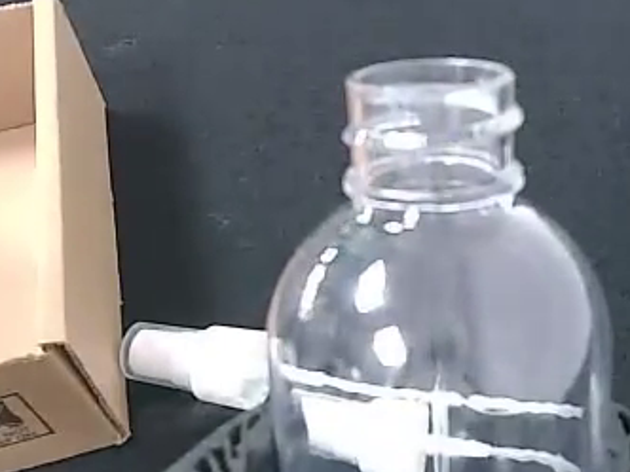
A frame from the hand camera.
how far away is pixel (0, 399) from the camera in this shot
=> The depth is 8.9 inches.
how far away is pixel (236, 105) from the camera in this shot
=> The depth is 12.6 inches.
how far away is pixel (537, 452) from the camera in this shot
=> The depth is 4.8 inches.
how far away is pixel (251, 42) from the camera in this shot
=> The depth is 13.4 inches.
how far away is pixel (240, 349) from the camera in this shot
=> The depth is 9.7 inches.
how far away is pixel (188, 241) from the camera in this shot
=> The depth is 11.4 inches.
